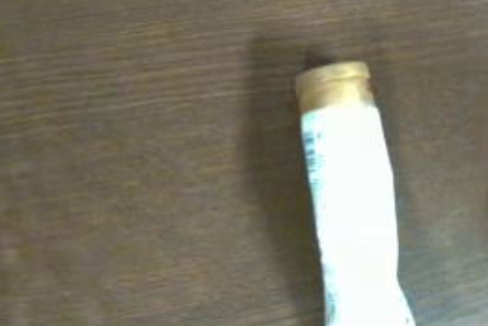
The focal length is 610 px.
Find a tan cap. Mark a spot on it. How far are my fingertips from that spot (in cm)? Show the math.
Where the fingertips would meet: at (233, 301), depth ≈ 9.5 cm
Tan cap: at (334, 84), depth ≈ 38.3 cm
Ahead = object depth − fingertip depth = 38.3 − 9.5 = 28.8 cm
Right of the fingertips ≈ 6.0 cm
Down from the fingertips ≈ -3.5 cm
Total distance = √(ahead² + right² + down²) = √(28.8² + 6.0² + (-3.5)²) = 29.6 cm
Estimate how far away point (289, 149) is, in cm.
41.5
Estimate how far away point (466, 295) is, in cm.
40.8
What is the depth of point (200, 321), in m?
0.394
